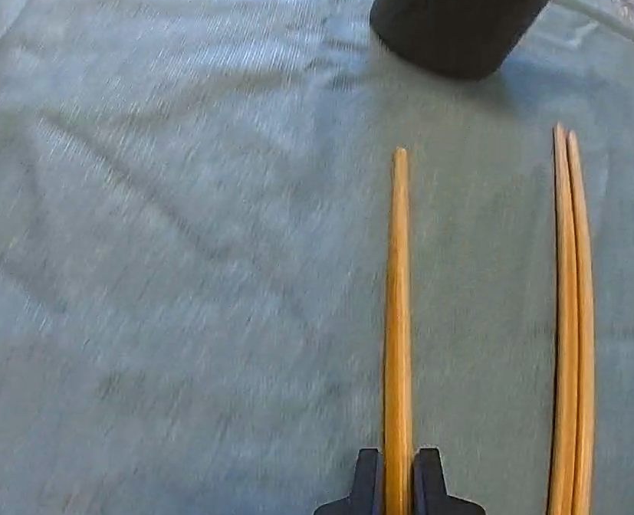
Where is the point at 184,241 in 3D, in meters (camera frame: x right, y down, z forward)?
(-0.043, -0.006, 0.150)

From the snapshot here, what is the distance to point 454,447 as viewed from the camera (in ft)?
0.434

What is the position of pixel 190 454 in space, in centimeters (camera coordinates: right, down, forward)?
(-3.7, 5.2, 11.9)

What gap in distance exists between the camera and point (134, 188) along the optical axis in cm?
15.6

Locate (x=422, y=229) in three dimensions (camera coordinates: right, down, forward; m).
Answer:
(0.038, -0.011, 0.170)

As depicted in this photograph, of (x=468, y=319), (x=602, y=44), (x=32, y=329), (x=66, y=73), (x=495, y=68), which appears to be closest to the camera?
(x=32, y=329)

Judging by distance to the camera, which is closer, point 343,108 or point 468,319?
point 468,319

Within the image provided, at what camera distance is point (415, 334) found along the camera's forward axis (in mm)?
149

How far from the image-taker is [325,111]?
19.0cm

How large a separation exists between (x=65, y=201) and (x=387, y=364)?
124mm

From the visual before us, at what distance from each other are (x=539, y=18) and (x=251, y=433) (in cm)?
32.9

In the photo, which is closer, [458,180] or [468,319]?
[468,319]

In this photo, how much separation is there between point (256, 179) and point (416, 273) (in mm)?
66

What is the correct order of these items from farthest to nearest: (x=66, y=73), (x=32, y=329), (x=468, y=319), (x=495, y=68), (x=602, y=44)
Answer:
(x=602, y=44) > (x=495, y=68) > (x=66, y=73) > (x=468, y=319) > (x=32, y=329)

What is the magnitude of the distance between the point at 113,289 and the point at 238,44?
12.7cm

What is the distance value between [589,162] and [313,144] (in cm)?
14.7

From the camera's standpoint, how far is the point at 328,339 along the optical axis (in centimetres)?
14.3

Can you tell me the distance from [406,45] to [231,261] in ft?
0.446

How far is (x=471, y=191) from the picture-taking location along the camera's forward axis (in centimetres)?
18.5

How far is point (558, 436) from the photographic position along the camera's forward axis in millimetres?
137

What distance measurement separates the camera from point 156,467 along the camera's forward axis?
116 millimetres

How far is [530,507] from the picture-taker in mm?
125

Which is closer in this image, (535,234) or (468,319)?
(468,319)
